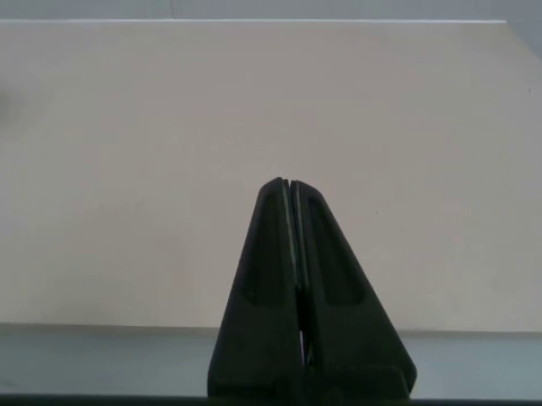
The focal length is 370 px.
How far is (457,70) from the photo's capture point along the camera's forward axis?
0.60 m

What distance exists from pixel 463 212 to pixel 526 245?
6.6 cm

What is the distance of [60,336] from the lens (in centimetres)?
34.5

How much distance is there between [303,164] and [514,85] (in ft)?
1.24

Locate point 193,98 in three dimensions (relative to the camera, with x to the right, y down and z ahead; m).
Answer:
(-0.113, -0.154, 0.536)

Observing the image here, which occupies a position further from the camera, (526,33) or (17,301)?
(526,33)

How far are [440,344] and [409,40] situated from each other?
53.9cm

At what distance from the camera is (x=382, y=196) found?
422 mm

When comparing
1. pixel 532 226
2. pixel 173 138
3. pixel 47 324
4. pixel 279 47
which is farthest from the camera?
pixel 279 47

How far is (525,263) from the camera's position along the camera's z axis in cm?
36.3

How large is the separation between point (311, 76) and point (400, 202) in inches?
10.67

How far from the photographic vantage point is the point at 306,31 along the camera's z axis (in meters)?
0.68

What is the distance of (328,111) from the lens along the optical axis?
20.61 inches

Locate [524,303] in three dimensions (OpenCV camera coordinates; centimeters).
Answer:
(23.0, 9.2, 33.6)

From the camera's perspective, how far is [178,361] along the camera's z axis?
0.39m

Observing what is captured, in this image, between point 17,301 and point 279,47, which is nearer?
point 17,301

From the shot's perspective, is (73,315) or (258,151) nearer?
(73,315)

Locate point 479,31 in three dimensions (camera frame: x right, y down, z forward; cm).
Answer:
(38.7, -32.1, 68.6)

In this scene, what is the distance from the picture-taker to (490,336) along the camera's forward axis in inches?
12.84

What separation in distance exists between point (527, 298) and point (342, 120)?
0.978 ft

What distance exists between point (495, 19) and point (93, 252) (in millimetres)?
797

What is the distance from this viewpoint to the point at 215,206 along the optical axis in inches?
16.13

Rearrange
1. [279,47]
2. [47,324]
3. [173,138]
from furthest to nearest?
1. [279,47]
2. [173,138]
3. [47,324]
